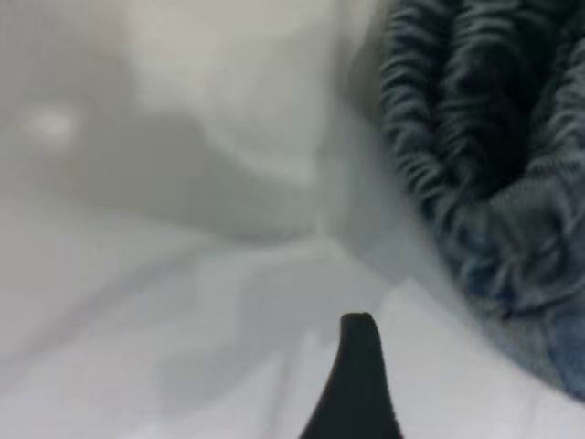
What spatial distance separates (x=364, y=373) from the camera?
3.87 inches

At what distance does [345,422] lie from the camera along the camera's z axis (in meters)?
0.08

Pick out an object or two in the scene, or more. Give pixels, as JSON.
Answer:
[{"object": "ruffled waistband", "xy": [475, 137]}]

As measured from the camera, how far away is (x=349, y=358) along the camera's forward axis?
10.3cm
